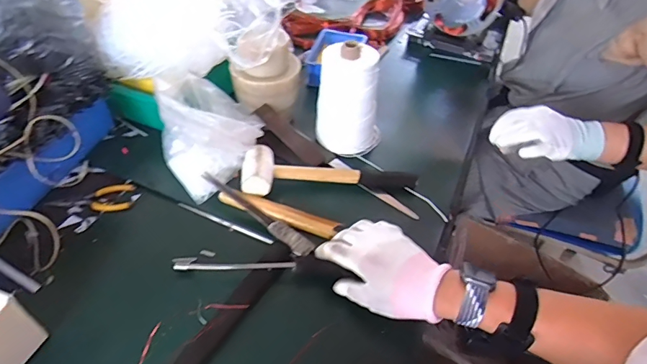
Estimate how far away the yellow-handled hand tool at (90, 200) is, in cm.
61.9
